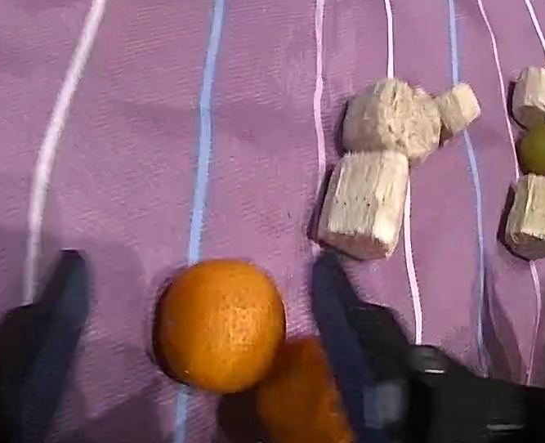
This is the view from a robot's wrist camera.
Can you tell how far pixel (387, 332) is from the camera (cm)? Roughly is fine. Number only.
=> 9
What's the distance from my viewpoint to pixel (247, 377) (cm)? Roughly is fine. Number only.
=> 12
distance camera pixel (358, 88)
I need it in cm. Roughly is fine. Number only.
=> 19
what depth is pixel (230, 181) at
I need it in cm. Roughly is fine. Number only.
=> 15
